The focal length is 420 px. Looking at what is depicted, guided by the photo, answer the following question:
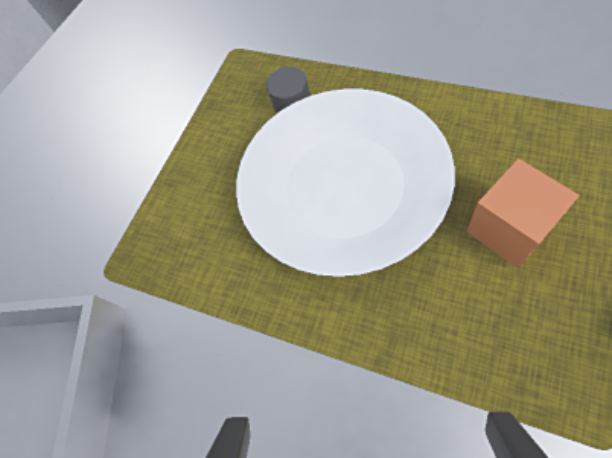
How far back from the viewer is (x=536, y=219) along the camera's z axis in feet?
0.874

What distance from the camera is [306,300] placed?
0.320m

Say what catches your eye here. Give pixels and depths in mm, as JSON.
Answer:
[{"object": "block", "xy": [519, 212], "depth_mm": 271}, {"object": "cylinder", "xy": [286, 87], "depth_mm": 381}, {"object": "plate", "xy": [344, 183], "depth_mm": 355}]

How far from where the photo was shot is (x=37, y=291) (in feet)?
1.213

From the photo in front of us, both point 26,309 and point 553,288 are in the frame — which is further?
point 26,309

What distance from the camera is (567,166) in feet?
1.079

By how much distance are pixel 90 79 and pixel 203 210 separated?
0.752 feet

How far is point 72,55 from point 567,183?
531 mm

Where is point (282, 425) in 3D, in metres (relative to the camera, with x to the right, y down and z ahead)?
(-0.016, 0.136, 0.286)

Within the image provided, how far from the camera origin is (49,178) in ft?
1.389

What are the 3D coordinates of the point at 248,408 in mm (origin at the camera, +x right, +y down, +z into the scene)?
(-40, 128, 295)

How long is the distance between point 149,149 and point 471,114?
30.4 centimetres

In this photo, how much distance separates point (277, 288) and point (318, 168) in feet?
0.367

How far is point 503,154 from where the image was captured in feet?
1.129

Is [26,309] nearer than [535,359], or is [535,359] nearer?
[535,359]

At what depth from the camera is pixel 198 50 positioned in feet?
1.532

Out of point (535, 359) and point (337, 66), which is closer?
point (535, 359)

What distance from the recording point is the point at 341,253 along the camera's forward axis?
1.048ft
